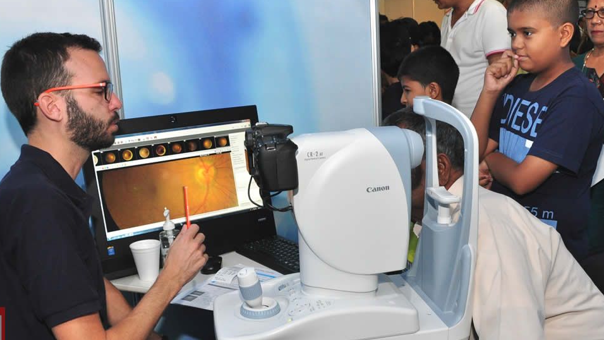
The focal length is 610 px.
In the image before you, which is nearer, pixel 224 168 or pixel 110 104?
pixel 110 104

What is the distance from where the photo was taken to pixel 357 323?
114 cm

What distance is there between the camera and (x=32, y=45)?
1.39 meters

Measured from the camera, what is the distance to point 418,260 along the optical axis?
1348mm

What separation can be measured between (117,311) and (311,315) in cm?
71

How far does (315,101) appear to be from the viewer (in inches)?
95.1

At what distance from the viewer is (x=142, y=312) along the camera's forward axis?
130cm

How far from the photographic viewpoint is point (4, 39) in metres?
1.85

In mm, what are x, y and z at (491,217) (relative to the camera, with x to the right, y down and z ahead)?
(392, 98, 1243)

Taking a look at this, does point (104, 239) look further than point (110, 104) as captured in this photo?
Yes

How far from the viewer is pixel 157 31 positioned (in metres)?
2.07

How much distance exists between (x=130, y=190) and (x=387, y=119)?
837 mm

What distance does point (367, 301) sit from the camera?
117cm

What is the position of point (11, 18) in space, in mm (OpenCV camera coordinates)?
(-863, -449, 1848)

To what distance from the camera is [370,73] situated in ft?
8.21

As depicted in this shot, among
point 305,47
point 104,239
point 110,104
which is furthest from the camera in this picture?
point 305,47

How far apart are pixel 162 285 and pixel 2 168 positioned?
84cm

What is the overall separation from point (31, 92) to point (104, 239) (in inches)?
23.2

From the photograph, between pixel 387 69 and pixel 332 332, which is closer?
pixel 332 332

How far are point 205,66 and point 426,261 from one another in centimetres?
121

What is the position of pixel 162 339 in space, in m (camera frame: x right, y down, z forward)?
(-0.38, 0.47, 1.69)

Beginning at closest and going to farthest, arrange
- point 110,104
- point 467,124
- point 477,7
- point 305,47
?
1. point 467,124
2. point 110,104
3. point 305,47
4. point 477,7

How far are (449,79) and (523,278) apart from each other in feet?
4.21
